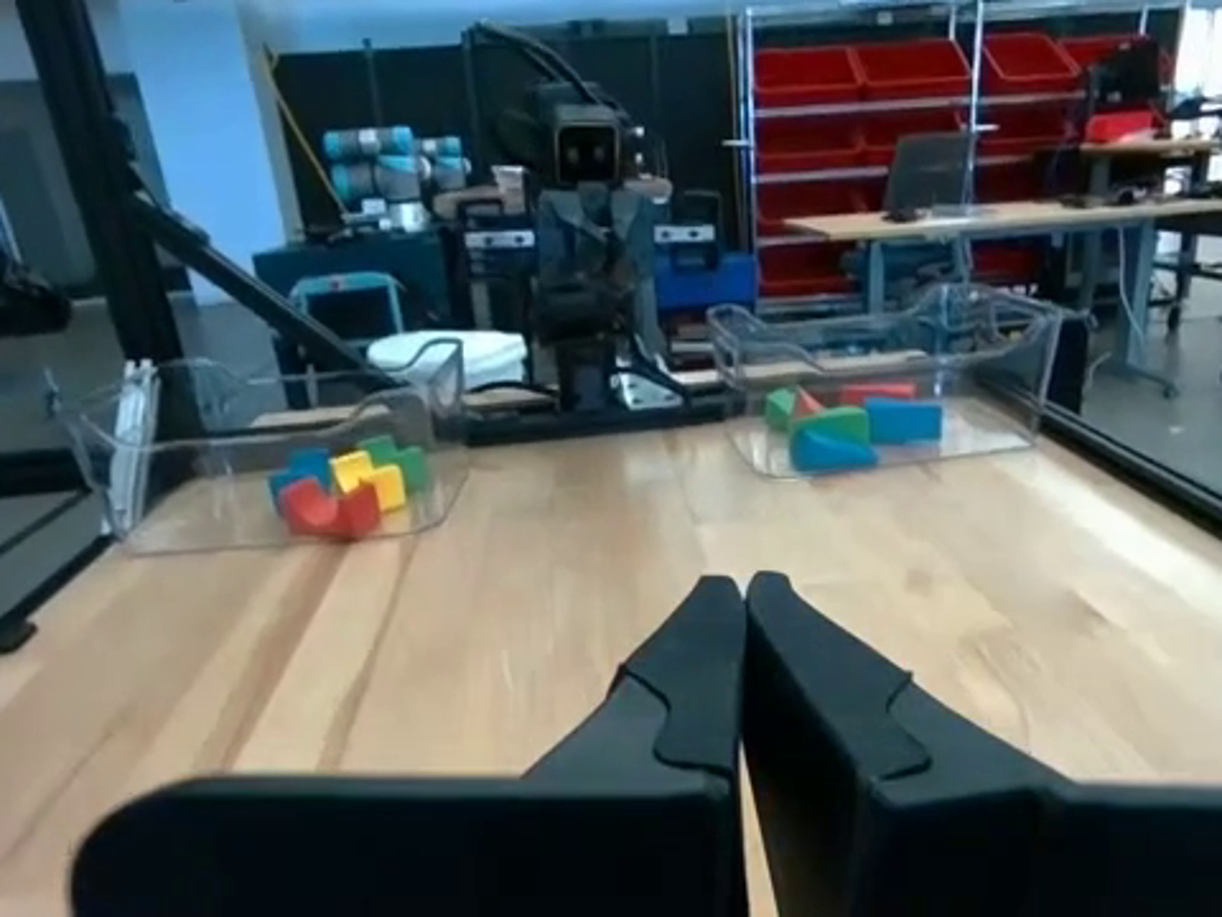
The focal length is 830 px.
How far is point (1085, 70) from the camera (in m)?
3.898
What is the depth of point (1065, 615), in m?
0.425
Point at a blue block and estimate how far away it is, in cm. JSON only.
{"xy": [907, 421], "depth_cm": 65.6}
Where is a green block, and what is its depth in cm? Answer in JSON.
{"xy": [841, 421], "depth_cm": 64.9}
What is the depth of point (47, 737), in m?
0.389
